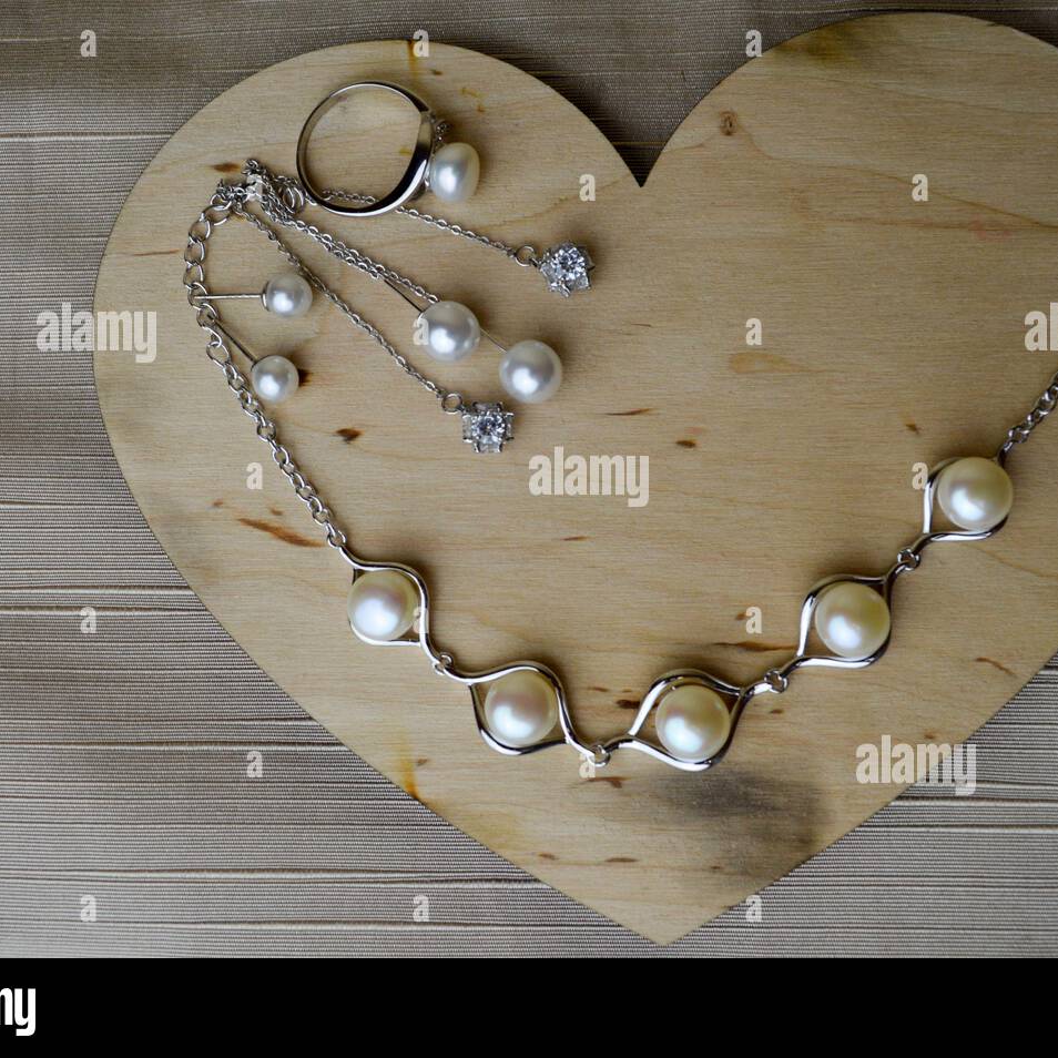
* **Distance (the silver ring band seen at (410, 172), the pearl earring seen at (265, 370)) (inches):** 1.4
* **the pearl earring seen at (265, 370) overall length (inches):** 0.6
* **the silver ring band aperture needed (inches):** 0.8
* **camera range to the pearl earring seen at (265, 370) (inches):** 7.5
